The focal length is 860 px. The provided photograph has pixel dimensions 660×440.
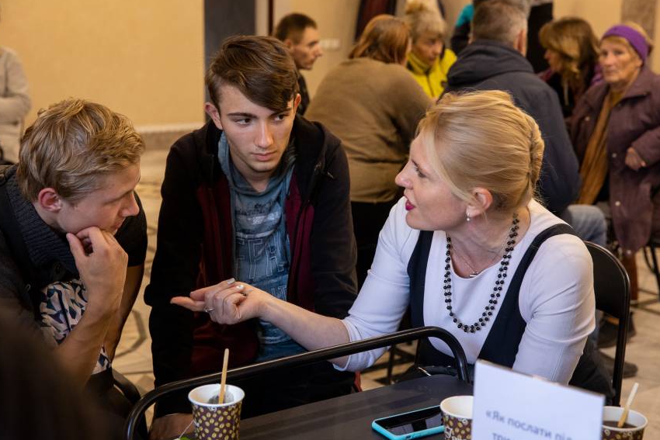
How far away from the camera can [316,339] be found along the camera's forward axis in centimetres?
185

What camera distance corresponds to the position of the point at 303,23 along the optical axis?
4.46 meters

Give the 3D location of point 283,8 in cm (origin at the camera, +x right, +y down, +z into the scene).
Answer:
(-41, -186, 753)

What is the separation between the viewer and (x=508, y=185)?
1.74 meters

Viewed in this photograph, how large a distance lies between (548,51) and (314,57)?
138 centimetres

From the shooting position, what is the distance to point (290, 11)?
754cm

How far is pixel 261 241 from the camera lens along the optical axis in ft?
7.36

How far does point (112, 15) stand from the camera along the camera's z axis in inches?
323

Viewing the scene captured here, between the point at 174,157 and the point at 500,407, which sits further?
the point at 174,157

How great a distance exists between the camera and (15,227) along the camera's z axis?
175cm

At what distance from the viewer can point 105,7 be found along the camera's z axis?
8.14 m

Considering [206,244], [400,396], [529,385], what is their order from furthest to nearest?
[206,244] → [400,396] → [529,385]

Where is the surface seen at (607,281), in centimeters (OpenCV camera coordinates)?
(71, 16, 219)

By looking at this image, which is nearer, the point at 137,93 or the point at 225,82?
the point at 225,82

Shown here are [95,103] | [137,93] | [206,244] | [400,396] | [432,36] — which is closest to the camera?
[400,396]

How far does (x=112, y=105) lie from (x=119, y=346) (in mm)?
4979

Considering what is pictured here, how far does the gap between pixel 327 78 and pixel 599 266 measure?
186cm

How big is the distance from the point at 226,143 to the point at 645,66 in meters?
2.61

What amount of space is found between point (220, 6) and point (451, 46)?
125 inches

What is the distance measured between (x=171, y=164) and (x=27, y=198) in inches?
19.9

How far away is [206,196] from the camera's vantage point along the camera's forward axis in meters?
2.19

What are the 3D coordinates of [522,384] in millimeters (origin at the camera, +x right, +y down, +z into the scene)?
(236, 202, 1055)

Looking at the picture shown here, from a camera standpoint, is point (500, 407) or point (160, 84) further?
point (160, 84)
